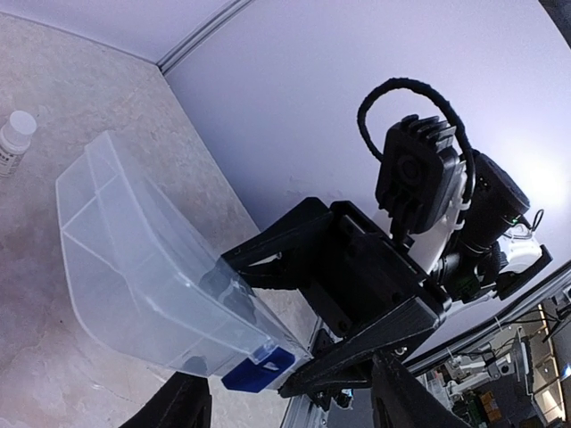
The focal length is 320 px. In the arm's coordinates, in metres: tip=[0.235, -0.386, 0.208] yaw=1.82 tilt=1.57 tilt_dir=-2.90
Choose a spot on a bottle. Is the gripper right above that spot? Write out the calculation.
Bottle: at (20, 127)
Going straight down, the gripper lands at: (285, 372)
Error right in the picture ≈ -0.191 m
Error up in the picture ≈ 0.143 m
Picture right, in the arm's axes = (cos(yaw), sin(yaw)) = (cos(1.82), sin(1.82)) = (-0.247, 0.969)
Picture up, in the arm's axes = (-sin(yaw), cos(yaw)) = (-0.969, -0.247)
Move = error right · picture right + error up · picture up = -0.191 · (-0.247, 0.969) + 0.143 · (-0.969, -0.247) = (-0.091, -0.220) m
New position = tip + move = (0.235, -0.386) + (-0.091, -0.220) = (0.144, -0.606) m
Length of the move = √((-0.091)² + (-0.220)²) = 0.238 m
Lined up (within 0.02 m)? 0.238 ≥ 0.02, so no
